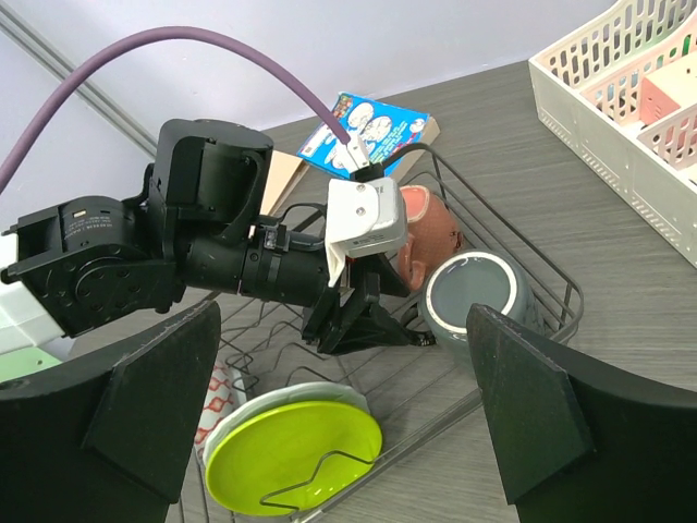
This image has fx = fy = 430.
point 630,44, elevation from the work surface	4 cm
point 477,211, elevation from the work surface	0 cm
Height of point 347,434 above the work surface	7 cm
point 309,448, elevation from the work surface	8 cm
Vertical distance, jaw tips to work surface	29 cm
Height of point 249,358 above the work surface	0 cm
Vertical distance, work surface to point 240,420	14 cm
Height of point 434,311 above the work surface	11 cm
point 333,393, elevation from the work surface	11 cm
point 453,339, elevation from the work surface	11 cm
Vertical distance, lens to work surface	41 cm
